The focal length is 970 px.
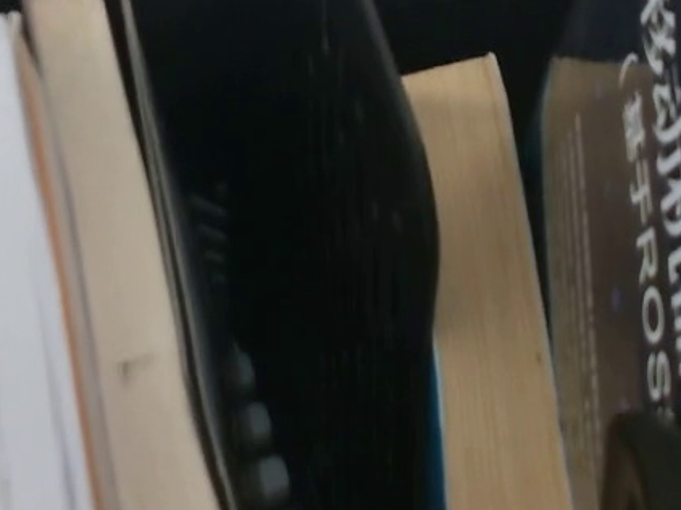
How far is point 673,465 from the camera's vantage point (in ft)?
0.31

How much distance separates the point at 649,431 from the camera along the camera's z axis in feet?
0.34

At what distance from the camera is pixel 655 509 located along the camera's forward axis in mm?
88

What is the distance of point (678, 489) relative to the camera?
0.298 ft

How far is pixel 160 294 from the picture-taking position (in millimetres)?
177

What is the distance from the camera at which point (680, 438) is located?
0.10m

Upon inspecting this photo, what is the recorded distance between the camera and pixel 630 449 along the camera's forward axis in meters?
0.10
